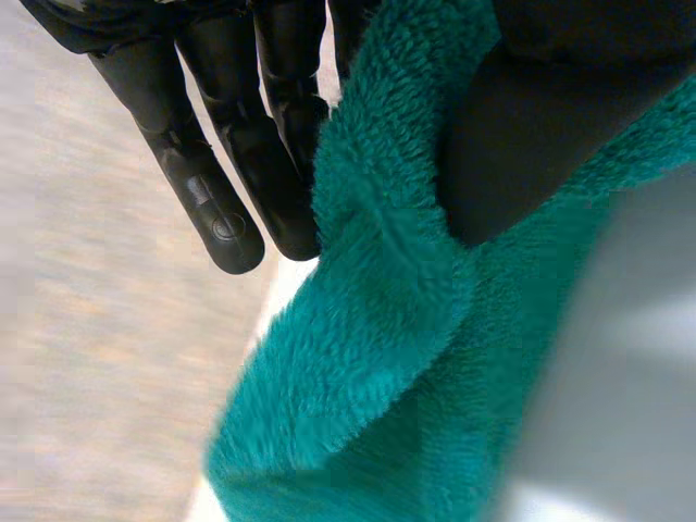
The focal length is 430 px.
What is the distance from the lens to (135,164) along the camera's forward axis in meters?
0.49

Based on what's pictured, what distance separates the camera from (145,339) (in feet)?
1.58

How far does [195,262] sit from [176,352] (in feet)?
0.36

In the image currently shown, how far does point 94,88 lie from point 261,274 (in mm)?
286

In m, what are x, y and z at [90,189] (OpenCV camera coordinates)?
(-0.287, -0.083, 0.471)

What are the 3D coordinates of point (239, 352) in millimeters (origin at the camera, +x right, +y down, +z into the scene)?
(-136, 110, 530)

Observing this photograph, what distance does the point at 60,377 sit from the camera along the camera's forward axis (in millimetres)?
444

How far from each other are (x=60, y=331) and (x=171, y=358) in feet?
0.38

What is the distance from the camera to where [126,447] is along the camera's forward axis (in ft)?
1.53

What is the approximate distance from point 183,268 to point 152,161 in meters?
0.13

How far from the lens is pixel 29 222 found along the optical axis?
443 millimetres

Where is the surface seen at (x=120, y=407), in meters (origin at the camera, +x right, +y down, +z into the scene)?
(-0.252, 0.157, 0.466)

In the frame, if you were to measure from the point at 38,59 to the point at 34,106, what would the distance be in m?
0.05

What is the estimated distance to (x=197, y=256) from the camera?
1.699ft

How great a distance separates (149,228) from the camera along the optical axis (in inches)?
19.51

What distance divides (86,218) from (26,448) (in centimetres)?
24.3

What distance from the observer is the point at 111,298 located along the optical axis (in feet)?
1.55

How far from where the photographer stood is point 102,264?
470mm
